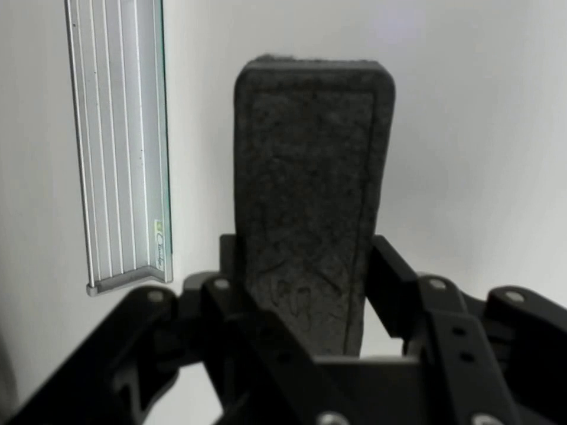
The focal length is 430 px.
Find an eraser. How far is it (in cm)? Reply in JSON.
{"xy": [312, 165], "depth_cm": 14.0}
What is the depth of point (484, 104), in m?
0.21
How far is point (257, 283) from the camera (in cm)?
15.7
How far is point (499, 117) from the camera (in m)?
0.21
